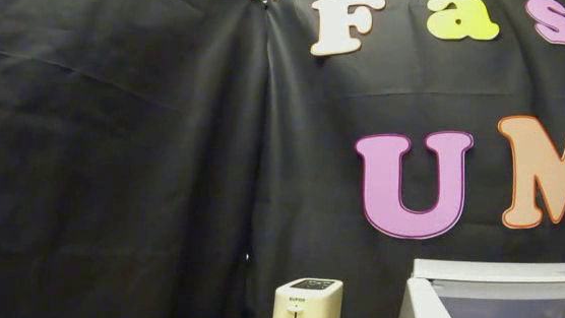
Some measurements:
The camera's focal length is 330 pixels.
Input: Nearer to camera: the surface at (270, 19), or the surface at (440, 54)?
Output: the surface at (440, 54)
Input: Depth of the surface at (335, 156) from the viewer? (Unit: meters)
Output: 0.906 m
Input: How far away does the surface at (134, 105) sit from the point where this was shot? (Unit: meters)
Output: 0.616 m
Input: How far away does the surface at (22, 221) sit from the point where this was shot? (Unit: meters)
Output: 0.384 m
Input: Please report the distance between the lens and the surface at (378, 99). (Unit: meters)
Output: 0.881 m
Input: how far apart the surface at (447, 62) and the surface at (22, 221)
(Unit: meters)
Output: 1.060 m
